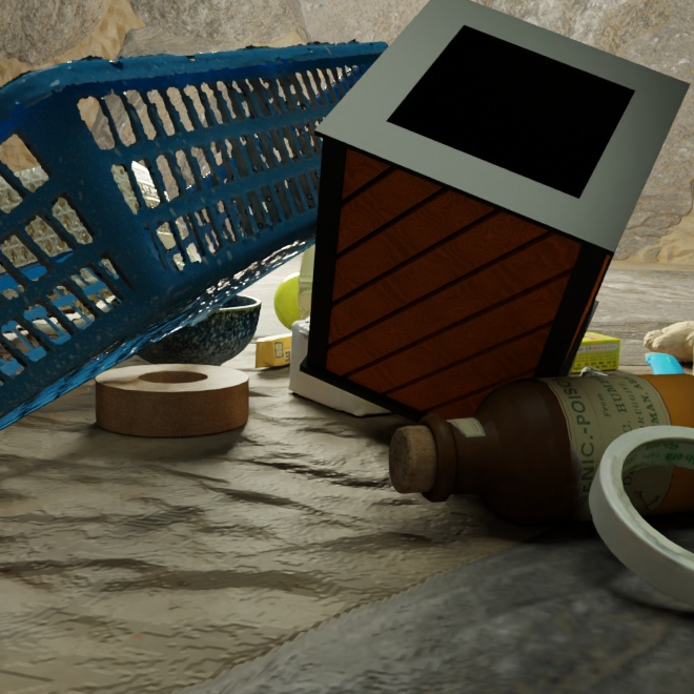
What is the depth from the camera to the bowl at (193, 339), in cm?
76.3
